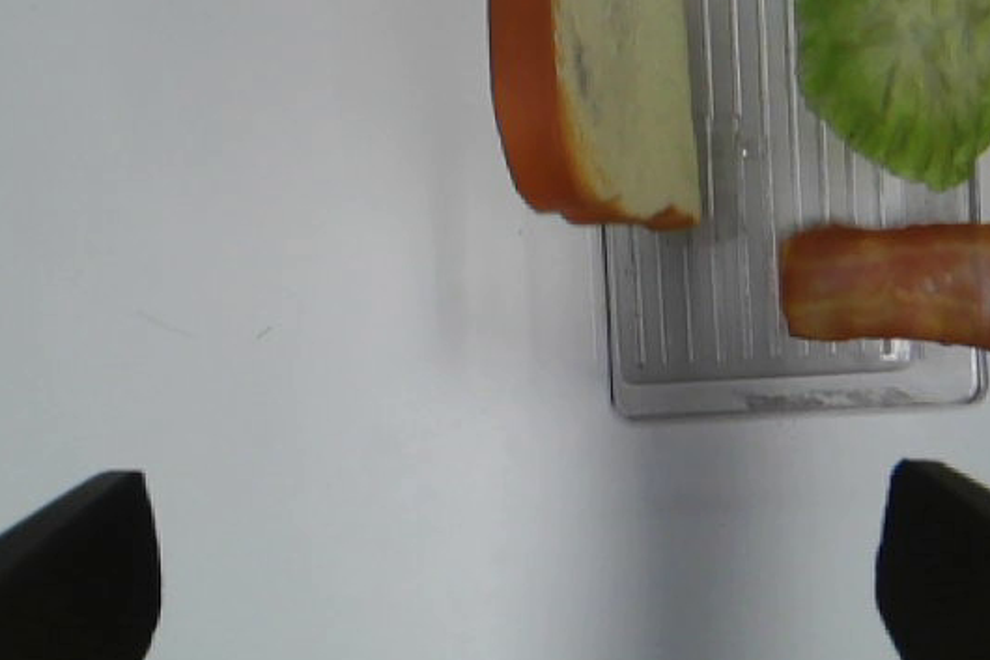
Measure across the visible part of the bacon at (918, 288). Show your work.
Real size: about 4.3 cm
Endpoints: (918, 227), (918, 339)
Size in pixels = 339 - 227 = 112 px
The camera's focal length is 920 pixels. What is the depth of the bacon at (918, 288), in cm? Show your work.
Depth = focal length * real size / size in pixels = 920 * 4.3 / 112 = 35.3 cm
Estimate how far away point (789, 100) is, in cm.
37.5
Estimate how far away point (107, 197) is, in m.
0.381
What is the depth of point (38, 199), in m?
0.382
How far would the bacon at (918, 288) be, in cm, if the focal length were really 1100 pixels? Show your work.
Depth = focal length * real size / size in pixels = 1100 * 4.3 / 112 = 42.2 cm
